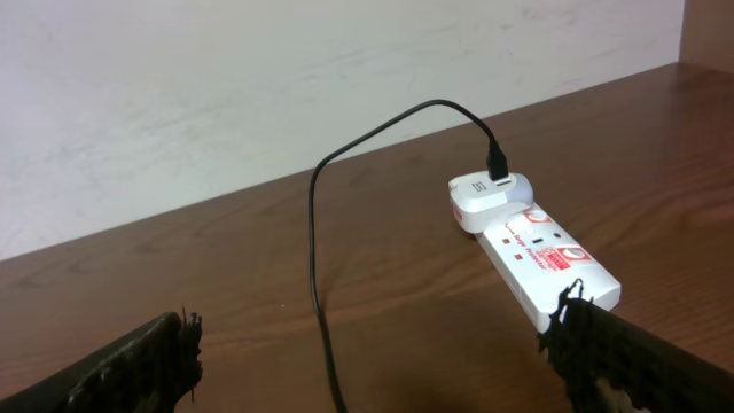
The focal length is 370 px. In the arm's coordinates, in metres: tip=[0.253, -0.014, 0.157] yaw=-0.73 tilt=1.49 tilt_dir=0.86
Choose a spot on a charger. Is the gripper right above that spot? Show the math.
Charger: at (489, 196)
Spot straight below the gripper: below the picture
Error right in the picture ~ 0.086 m
Error up in the picture ~ 0.231 m
Picture right, in the arm's axes = (cos(yaw), sin(yaw)) = (cos(-0.73), sin(-0.73)) = (0.745, -0.667)
Picture up, in the arm's axes = (-sin(yaw), cos(yaw)) = (0.667, 0.745)
Move = error right * picture right + error up * picture up = 0.086 * (0.745, -0.667) + 0.231 * (0.667, 0.745) = (0.218, 0.115) m
Target = tip + move = (0.253, -0.014) + (0.218, 0.115) = (0.471, 0.101) m
Length of the move = sqrt(0.218**2 + 0.115**2) = 0.246 m
Lined up (within 0.02 m)? 0.246 >= 0.02, so no
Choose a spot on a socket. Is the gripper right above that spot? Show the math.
Socket: at (551, 258)
Spot straight below the gripper: below the picture
Error right in the picture ~ 0.114 m
Error up in the picture ~ 0.172 m
Picture right, in the arm's axes = (cos(yaw), sin(yaw)) = (cos(-0.73), sin(-0.73)) = (0.745, -0.667)
Picture up, in the arm's axes = (-sin(yaw), cos(yaw)) = (0.667, 0.745)
Move = error right * picture right + error up * picture up = 0.114 * (0.745, -0.667) + 0.172 * (0.667, 0.745) = (0.200, 0.052) m
Target = tip + move = (0.253, -0.014) + (0.200, 0.052) = (0.453, 0.038) m
Length of the move = sqrt(0.200**2 + 0.052**2) = 0.207 m
Lined up (within 0.02 m)? 0.207 >= 0.02, so no
